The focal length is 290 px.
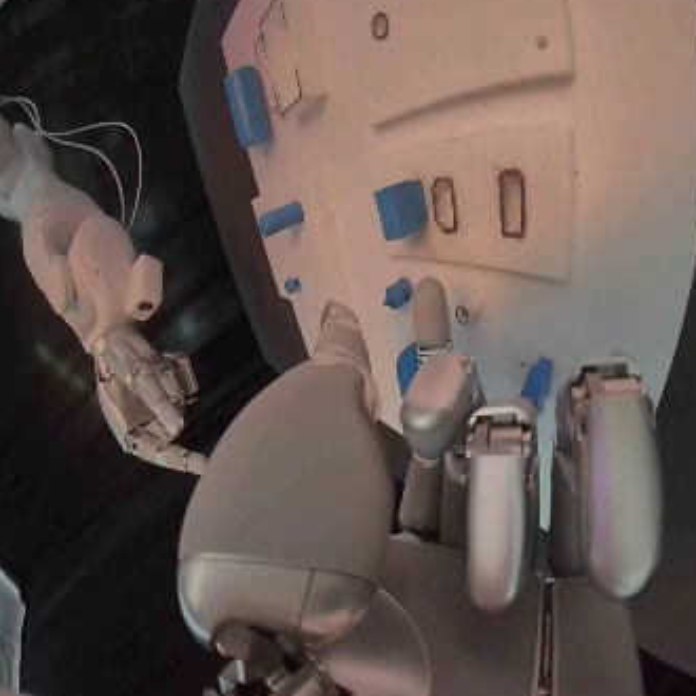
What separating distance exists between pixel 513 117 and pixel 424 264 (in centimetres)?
9.0

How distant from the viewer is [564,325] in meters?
0.11

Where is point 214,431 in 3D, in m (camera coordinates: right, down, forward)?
(-0.541, 0.255, 1.070)

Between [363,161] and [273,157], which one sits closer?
[363,161]

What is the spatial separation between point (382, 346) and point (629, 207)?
203 mm

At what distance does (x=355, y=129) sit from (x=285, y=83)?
6.4 cm

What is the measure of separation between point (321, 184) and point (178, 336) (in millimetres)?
1043

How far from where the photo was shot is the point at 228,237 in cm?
52.0

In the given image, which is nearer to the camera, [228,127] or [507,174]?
[507,174]

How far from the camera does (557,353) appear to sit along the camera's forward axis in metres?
0.12

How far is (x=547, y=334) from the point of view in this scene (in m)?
0.12

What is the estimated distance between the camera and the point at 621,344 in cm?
8.9

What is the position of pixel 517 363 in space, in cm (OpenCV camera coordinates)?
(9.5, 0.6, 14.3)

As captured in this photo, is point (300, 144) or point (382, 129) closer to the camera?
point (382, 129)

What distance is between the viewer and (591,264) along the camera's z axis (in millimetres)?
91

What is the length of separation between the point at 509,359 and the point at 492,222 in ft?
0.22

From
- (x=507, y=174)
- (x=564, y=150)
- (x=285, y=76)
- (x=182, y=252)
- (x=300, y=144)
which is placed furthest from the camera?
(x=182, y=252)

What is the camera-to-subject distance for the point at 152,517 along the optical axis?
2.615ft

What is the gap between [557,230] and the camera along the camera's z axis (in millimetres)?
94

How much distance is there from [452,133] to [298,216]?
0.15 metres

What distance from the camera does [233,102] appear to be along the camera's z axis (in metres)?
0.22

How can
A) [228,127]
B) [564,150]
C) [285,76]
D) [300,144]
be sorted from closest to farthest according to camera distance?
[564,150]
[285,76]
[300,144]
[228,127]

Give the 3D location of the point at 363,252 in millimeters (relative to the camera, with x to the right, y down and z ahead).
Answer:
(11, -59, 217)
